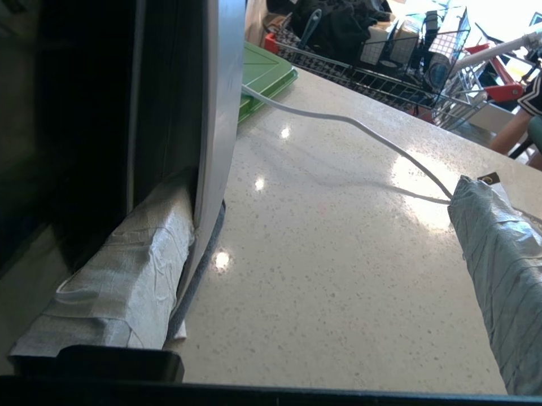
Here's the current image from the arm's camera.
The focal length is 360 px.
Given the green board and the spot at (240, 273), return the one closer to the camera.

The spot at (240, 273)

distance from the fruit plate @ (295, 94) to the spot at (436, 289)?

Not visible

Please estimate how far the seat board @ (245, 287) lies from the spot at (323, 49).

No seat board in view

